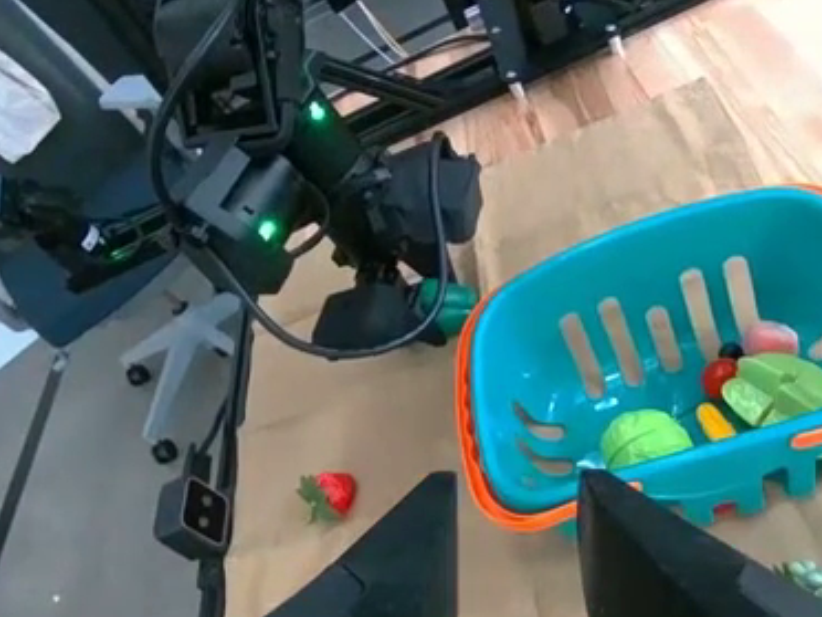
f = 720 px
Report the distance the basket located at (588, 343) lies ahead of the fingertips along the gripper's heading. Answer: 35.5 centimeters.
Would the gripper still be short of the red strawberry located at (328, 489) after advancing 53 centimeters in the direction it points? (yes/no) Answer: No.
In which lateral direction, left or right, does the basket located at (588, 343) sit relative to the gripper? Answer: Right.
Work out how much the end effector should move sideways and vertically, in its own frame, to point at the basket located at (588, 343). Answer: Right 7.4 centimeters and down 9.1 centimeters.
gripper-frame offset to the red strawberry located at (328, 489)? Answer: Left 10.3 centimeters, down 19.6 centimeters and forward 34.8 centimeters.
